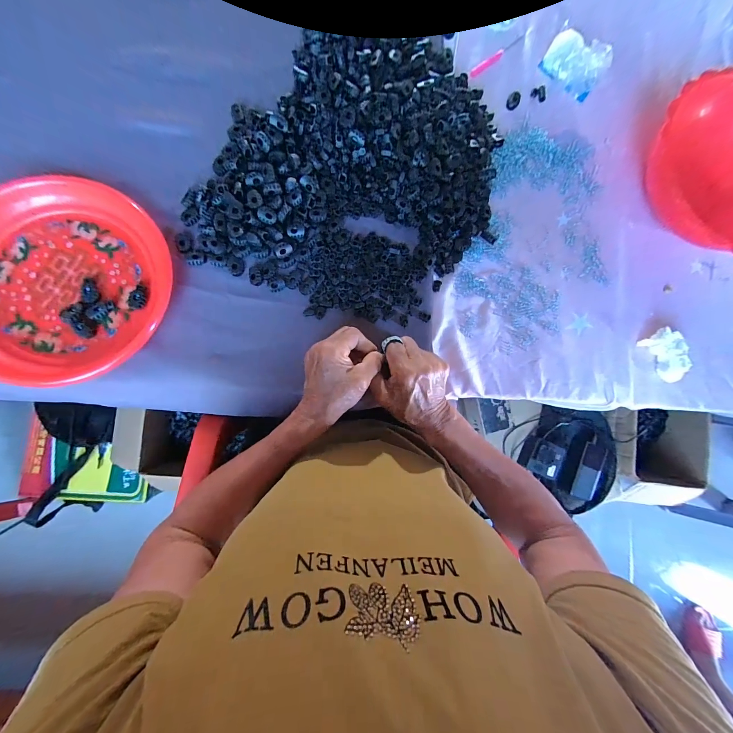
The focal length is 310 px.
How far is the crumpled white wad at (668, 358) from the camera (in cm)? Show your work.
Opposite edges: (653, 333), (684, 376)
Real span ≈ 7.4 cm
Span in the image = √((684 − 653)² + (376 − 333)²) = 53 px
Depth = focal length × real span ÷ span in the image = 310 × 7.4 ÷ 53 = 43.3 cm
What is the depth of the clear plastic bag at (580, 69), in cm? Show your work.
Opposite edges: (609, 44), (570, 96)
Real span ≈ 9.0 cm
Span in the image = √((609 − 570)² + (96 − 44)²) = 65 px
Depth = focal length × real span ÷ span in the image = 310 × 9.0 ÷ 65 = 42.9 cm
